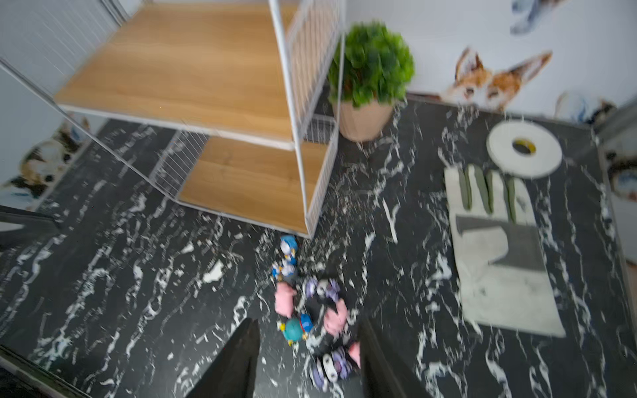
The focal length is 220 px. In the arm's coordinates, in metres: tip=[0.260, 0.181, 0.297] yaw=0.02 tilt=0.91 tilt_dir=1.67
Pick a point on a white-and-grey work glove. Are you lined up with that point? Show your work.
White-and-grey work glove: pixel (507, 297)
Spot straight below the gripper: (328, 318)
Offset right in the picture ≈ 0.281 m
Offset up in the picture ≈ 0.028 m
Picture right, in the arm's axes = (cos(yaw), sin(yaw)) = (cos(0.02), sin(0.02)) = (1.000, 0.020)
Picture up, in the arm's axes = (-sin(yaw), cos(yaw)) = (-0.020, 1.000)
Move = offset right × picture right + offset up × picture up = 0.281 × (1.000, 0.020) + 0.028 × (-0.020, 1.000) = (0.280, 0.034) m
Goal = tip + move = (0.260, 0.181) + (0.280, 0.034) = (0.540, 0.215) m
Length of the move = √(0.280² + 0.034²) = 0.282 m
Lined up (within 0.02 m)? 0.282 ≥ 0.02, so no
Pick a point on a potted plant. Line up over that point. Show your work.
Potted plant: pixel (379, 61)
Spot straight below the gripper: (328, 318)
Offset right in the picture ≈ 0.089 m
Offset up in the picture ≈ 0.323 m
Picture right, in the arm's axes = (cos(yaw), sin(yaw)) = (cos(0.02), sin(0.02)) = (1.000, 0.020)
Picture up, in the arm's axes = (-sin(yaw), cos(yaw)) = (-0.020, 1.000)
Move = offset right × picture right + offset up × picture up = 0.089 × (1.000, 0.020) + 0.323 × (-0.020, 1.000) = (0.083, 0.325) m
Goal = tip + move = (0.260, 0.181) + (0.083, 0.325) = (0.343, 0.506) m
Length of the move = √(0.083² + 0.325²) = 0.335 m
Lined up already (within 0.02 m)? 0.335 ≥ 0.02, so no
